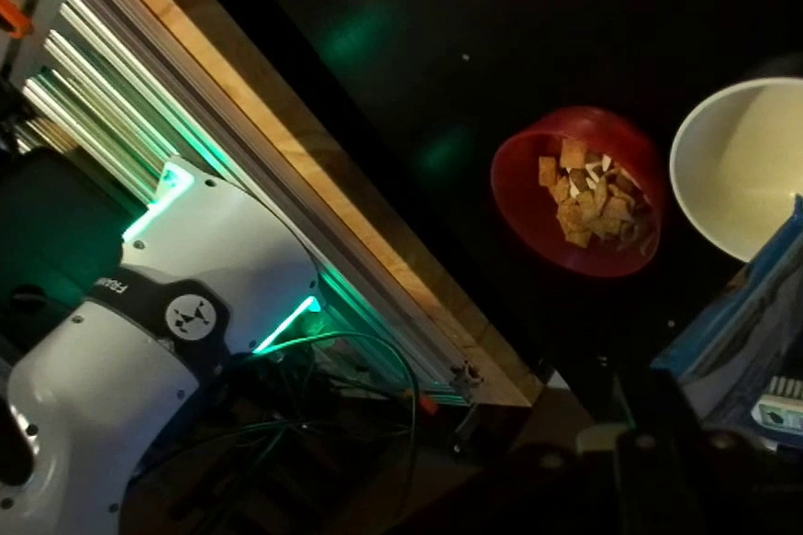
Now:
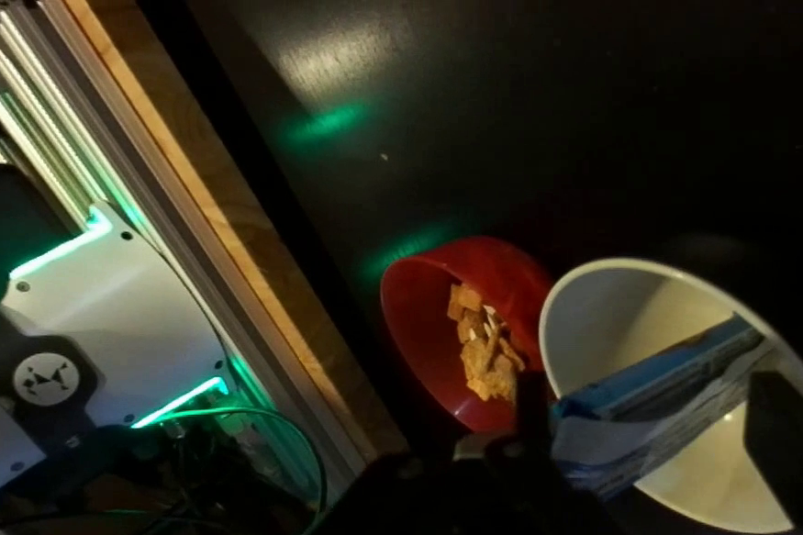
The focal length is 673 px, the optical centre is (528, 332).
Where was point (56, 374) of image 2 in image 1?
[197, 312]
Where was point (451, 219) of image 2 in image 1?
[537, 99]
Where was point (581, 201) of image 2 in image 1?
[665, 56]
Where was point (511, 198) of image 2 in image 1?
[598, 68]
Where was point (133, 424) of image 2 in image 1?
[255, 349]
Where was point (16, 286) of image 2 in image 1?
[133, 246]
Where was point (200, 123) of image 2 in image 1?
[263, 64]
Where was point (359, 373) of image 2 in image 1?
[437, 265]
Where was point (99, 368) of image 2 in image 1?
[227, 301]
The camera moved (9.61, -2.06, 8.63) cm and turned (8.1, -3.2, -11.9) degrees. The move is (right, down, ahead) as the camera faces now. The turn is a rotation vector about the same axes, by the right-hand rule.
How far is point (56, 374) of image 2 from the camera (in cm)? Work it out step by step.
In image 1: (197, 312)
Lens distortion: small
Without the rotation = (197, 312) rotated by (-8.1, 3.2, 11.9) degrees = (244, 344)
Disparity in x = 244 - 56 = 188 px
Pixels from centre = 244 - 528 = -284 px
Depth = (focal length × move right - pixels from centre × move ahead) / disparity = (673 × 9.61 - (-284) × 8.63) / 188 = (6467.53 - (-2450.92)) / 188 = 8918.45 / 188 = 47.4 cm
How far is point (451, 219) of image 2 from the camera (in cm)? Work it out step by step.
In image 1: (537, 99)
Lens distortion: small
Without the rotation = (537, 99) rotated by (-8.1, 3.2, 11.9) degrees = (610, 210)
Disparity in x = 610 - 451 = 159 px
Pixels from centre = 610 - 528 = 82 px
Depth = (focal length × move right - pixels from centre × move ahead) / disparity = (673 × 9.61 - 82 × 8.63) / 159 = (6467.53 - 707.66) / 159 = 5759.87 / 159 = 36.2 cm
